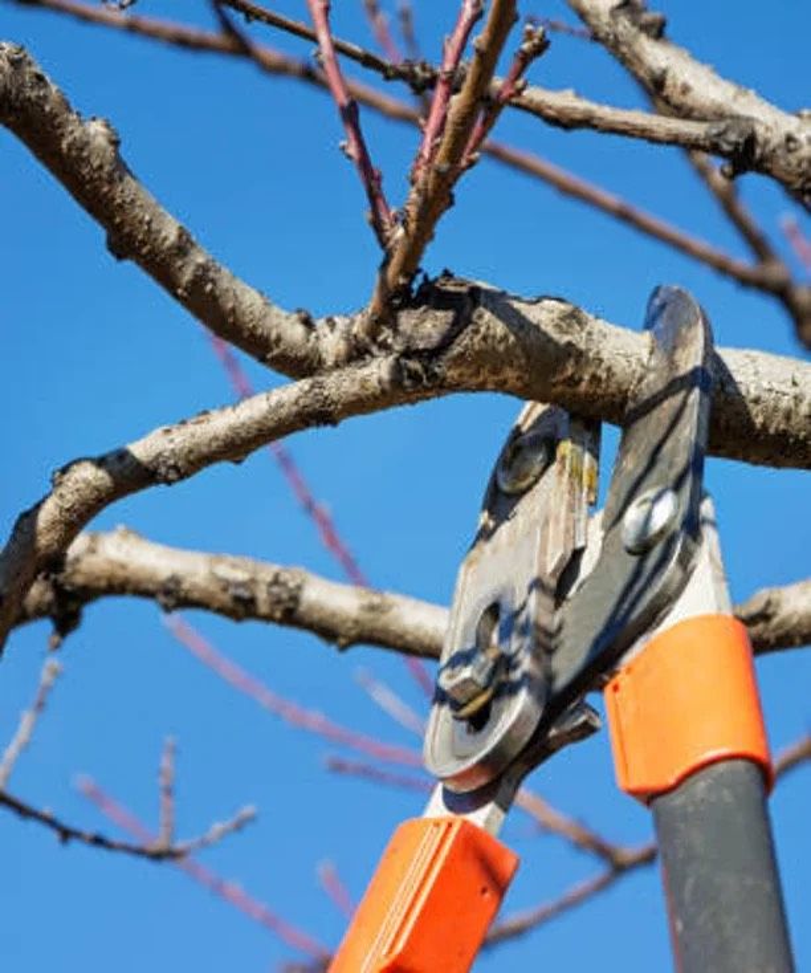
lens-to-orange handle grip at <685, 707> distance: 719 millimeters
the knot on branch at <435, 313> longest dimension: 29 millimeters
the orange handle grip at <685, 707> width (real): 49 millimeters
